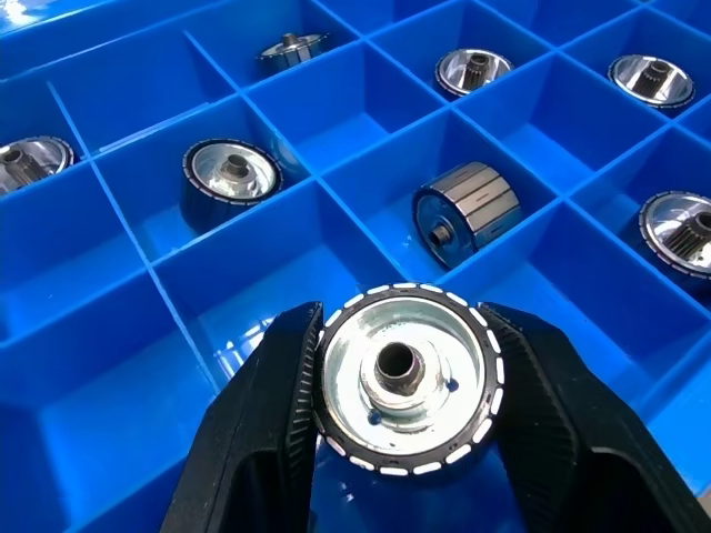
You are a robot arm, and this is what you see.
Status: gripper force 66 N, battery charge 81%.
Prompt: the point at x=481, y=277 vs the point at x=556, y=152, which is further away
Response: point at x=556, y=152

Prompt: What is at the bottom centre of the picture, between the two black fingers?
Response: It is a round metal part with a hole in its middle and silver segments around its rim.

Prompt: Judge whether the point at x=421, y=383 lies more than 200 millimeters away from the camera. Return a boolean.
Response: false

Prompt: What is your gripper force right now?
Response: My gripper force is 66 N.

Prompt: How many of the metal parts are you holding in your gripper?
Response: You are holding one metal part.

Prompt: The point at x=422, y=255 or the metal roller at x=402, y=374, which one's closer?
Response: metal roller at x=402, y=374

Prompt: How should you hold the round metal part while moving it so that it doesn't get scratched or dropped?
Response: Firmly but gently, by its sides

